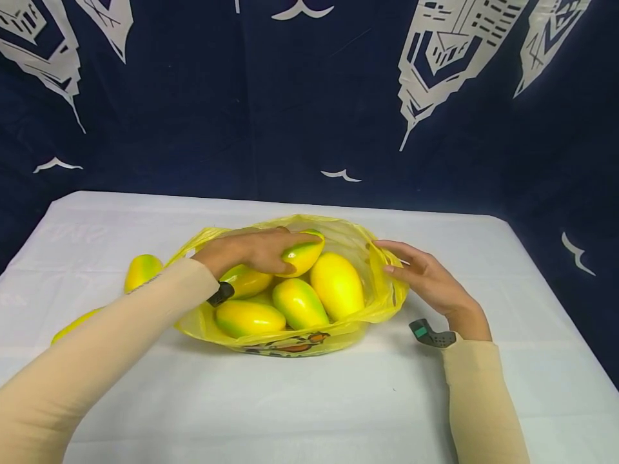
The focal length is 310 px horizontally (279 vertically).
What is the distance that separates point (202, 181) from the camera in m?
0.62

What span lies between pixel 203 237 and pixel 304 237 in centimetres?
14.3

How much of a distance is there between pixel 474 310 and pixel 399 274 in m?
0.11

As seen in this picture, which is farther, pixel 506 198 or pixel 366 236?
pixel 506 198

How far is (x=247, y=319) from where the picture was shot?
17.60 inches

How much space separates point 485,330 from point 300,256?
0.28 m

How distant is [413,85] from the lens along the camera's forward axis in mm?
492

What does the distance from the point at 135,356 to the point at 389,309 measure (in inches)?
12.83

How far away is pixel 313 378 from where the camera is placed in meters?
0.45

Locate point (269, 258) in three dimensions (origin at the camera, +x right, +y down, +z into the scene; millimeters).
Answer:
(-51, 37, 386)

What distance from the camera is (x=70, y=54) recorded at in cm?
41.3

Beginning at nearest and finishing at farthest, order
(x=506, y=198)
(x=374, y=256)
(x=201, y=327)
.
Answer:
(x=201, y=327), (x=374, y=256), (x=506, y=198)

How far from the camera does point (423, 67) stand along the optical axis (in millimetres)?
469

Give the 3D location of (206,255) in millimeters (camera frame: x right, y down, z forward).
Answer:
(-116, 30, 338)

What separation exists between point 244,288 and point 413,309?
30.1 cm

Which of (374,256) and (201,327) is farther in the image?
(374,256)

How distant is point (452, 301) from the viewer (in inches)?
16.89

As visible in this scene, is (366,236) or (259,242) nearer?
(259,242)

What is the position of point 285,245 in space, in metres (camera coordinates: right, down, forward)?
(-0.034, 0.020, 0.422)

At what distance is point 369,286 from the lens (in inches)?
20.73

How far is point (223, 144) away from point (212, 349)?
15.16 inches

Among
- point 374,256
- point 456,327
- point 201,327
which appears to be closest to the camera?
point 201,327

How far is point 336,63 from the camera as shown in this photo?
45.5 cm
